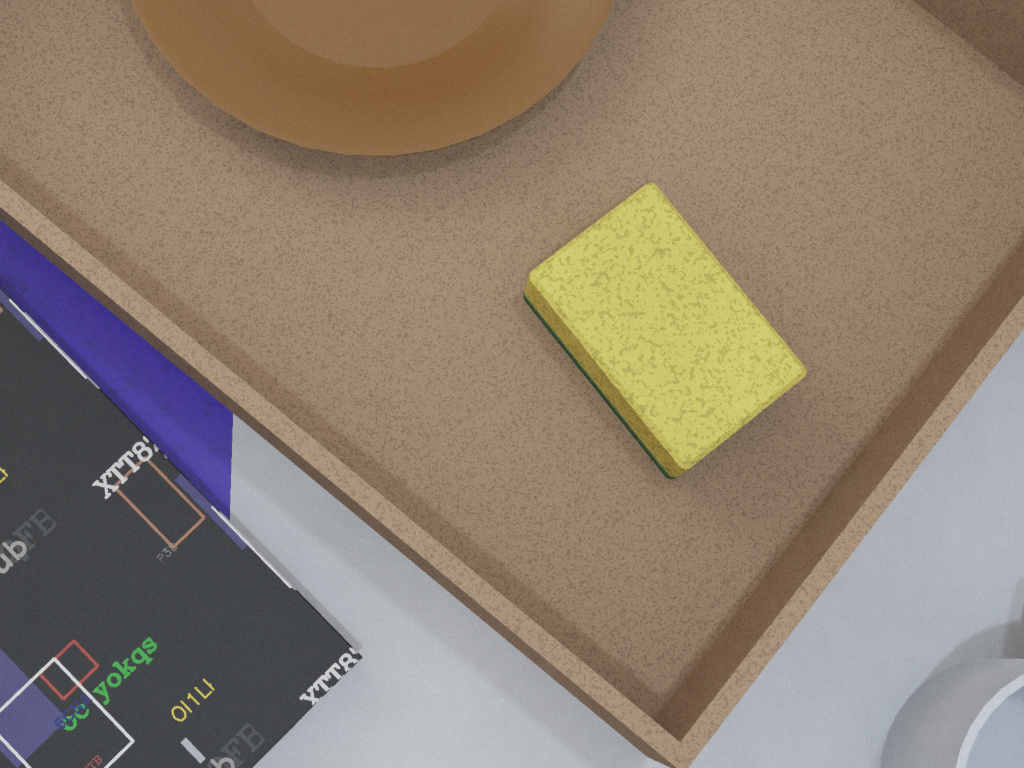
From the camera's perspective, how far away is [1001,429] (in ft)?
1.88

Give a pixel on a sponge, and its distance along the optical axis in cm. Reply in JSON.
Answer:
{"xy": [661, 331], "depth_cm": 53.4}

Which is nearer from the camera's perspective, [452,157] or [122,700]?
[122,700]

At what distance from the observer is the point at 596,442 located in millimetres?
560

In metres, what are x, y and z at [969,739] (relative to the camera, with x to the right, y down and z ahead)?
(0.144, 0.112, 0.478)

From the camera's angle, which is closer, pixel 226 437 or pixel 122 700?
pixel 122 700

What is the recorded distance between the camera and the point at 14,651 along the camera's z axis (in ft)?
1.69

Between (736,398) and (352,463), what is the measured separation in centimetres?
14.0

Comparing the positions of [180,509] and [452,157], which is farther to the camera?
[452,157]

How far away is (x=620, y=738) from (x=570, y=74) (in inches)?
9.82

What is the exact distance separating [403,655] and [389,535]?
0.06 metres

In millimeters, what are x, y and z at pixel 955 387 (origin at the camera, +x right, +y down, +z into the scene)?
(145, 1, 498)

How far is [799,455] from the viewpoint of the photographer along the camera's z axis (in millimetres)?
564

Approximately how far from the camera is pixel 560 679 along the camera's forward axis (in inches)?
20.28

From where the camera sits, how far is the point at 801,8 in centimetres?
59.5

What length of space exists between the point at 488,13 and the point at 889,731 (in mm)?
306

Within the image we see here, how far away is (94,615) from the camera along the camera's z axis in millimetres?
520

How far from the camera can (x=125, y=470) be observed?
52.9 centimetres
